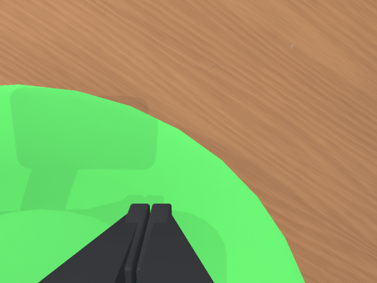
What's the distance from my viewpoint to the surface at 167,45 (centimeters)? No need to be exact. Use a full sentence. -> Along the camera's viewing axis, the surface at 167,45 is 13 cm out.
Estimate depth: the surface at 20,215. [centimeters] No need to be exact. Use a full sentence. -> The depth at the surface at 20,215 is 12 cm.
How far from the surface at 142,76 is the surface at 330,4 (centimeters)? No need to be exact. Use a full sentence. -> Measured point to point, the surface at 330,4 and the surface at 142,76 are 9 cm apart.
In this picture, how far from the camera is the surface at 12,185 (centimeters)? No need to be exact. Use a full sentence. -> In camera coordinates, the surface at 12,185 has a depth of 12 cm.
